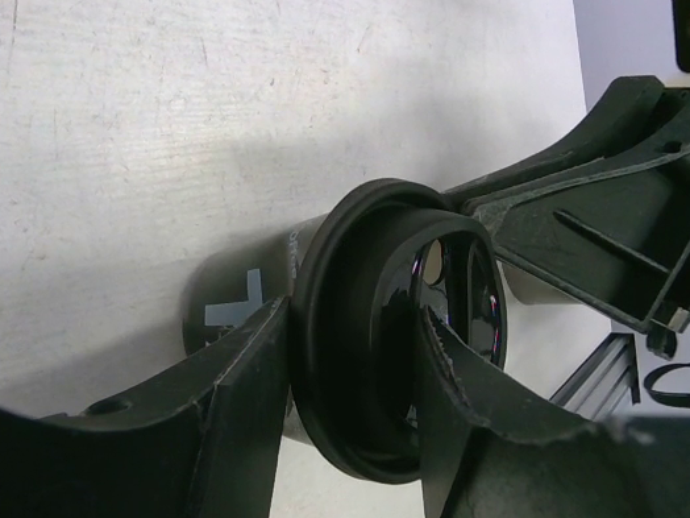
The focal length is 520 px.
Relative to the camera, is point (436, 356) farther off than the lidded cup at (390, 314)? no
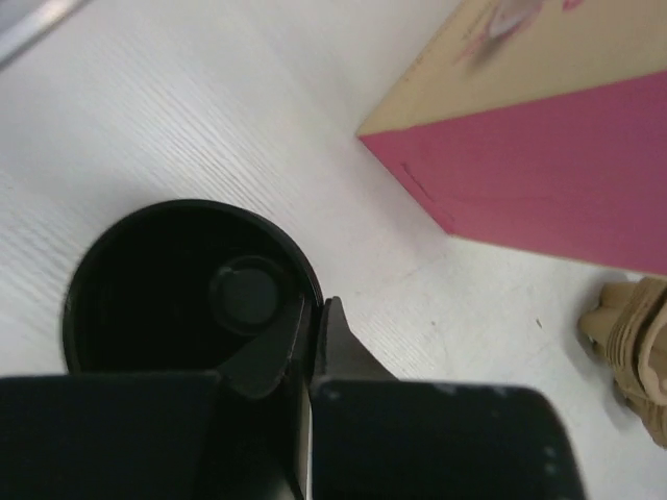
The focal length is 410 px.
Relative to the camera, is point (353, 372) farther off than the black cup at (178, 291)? no
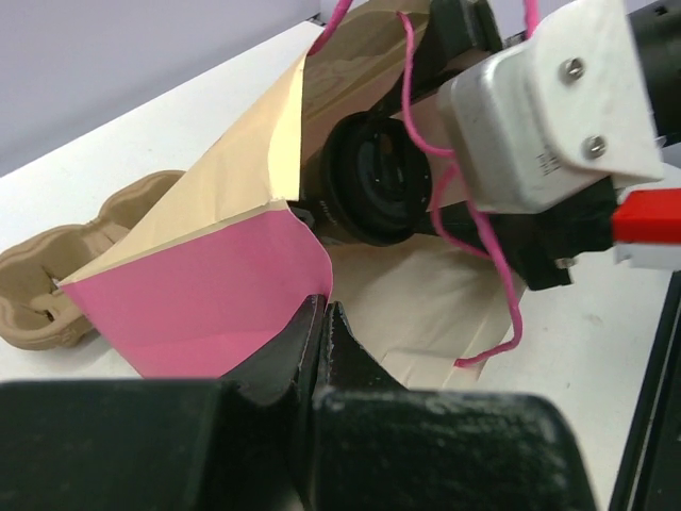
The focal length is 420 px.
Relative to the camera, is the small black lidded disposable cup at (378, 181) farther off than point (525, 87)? yes
